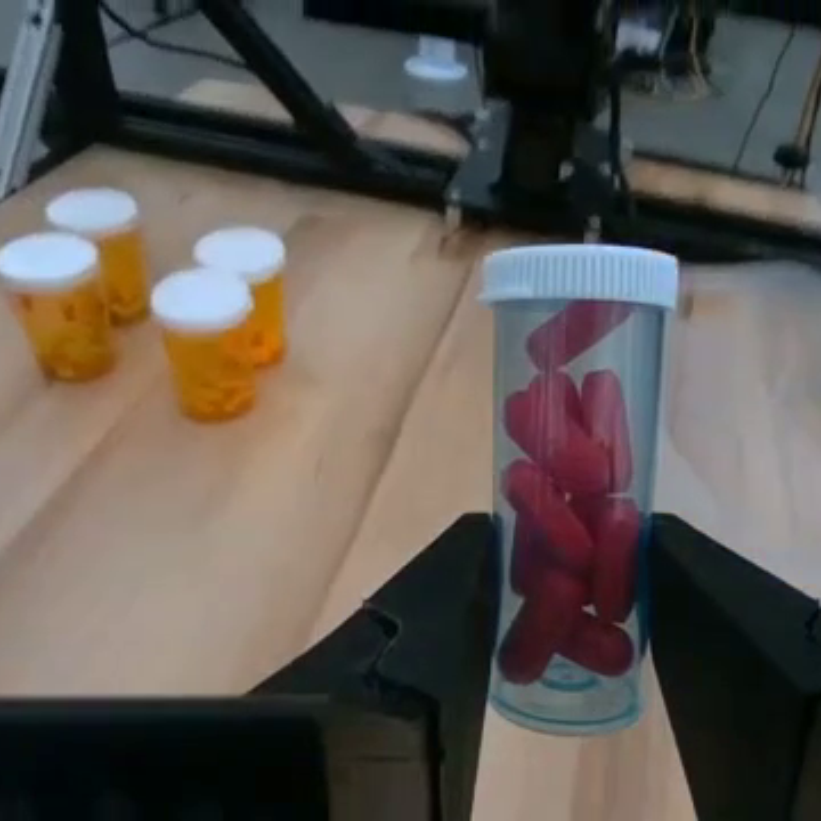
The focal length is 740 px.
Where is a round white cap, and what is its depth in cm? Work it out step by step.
Position in the image: (199, 297)
Edges: (151, 301), (252, 301)
Size in the image = 252 - 151 = 101 px
Real size ≈ 4.5 cm
Depth = focal length * real size / size in the image = 740 * 4.5 / 101 = 33.0 cm
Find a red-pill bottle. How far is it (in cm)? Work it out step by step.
Position in the image: (584, 297)
Edges: (579, 245), (579, 733)
Size in the image = 733 - 245 = 488 px
Real size ≈ 6.3 cm
Depth = focal length * real size / size in the image = 740 * 6.3 / 488 = 9.6 cm
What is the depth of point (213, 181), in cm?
58.1
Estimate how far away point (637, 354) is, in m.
0.097
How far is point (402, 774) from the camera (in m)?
0.049
